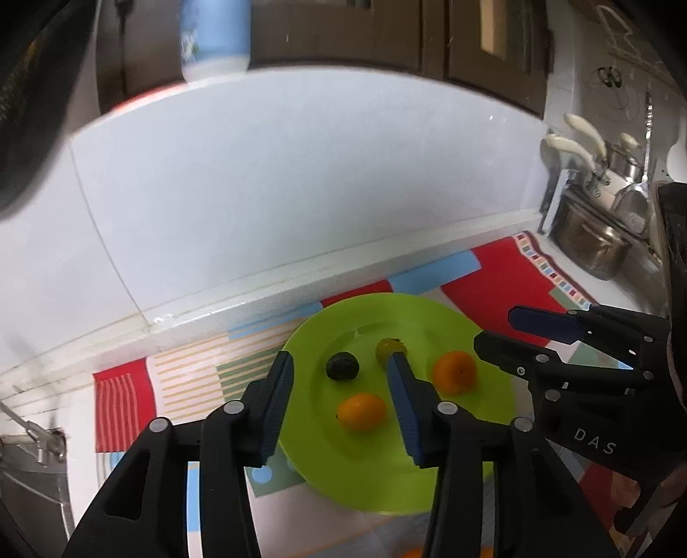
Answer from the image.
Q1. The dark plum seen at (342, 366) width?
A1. roughly 29 millimetres

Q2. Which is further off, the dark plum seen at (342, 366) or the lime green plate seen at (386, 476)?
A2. the dark plum

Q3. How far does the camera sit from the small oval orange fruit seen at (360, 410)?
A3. roughly 181 millimetres

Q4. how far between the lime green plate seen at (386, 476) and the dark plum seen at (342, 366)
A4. roughly 99 millimetres

